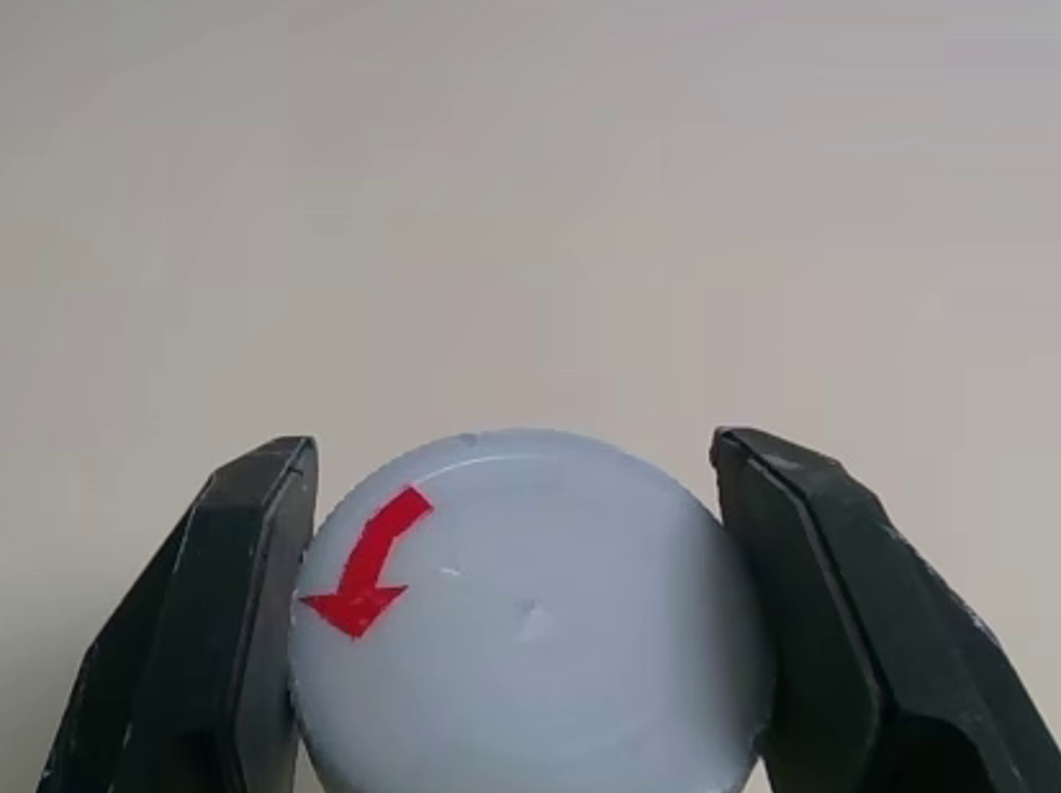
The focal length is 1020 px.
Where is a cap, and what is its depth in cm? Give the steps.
Position in the image: (556, 694)
Edge pixels: (291, 659), (766, 659)
Span in the image = 766 - 291 = 475 px
Actual span ≈ 4.8 cm
Distance from the camera = focal length × actual span / span in the image = 1020 × 4.8 / 475 = 10.3 cm
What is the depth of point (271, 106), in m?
0.445
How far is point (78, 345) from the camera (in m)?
0.336
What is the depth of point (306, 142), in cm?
42.5
